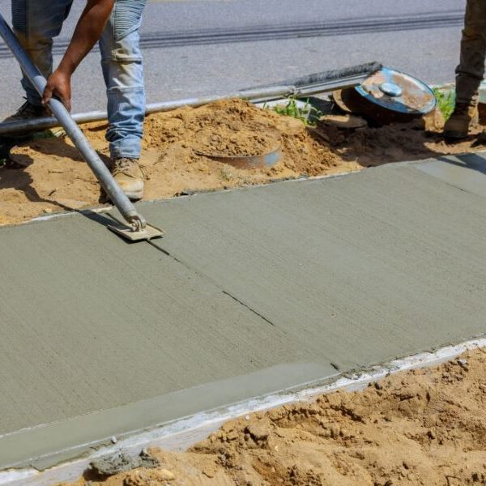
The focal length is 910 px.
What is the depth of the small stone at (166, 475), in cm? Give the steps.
Endpoints: (158, 474), (175, 477)
Actual span ≈ 5.0 cm
Span in pixels = √((175 - 158)² + (477 - 474)²) = 17 px
Depth = focal length · actual span / span in pixels = 910 · 5.0 / 17 = 267.6 cm
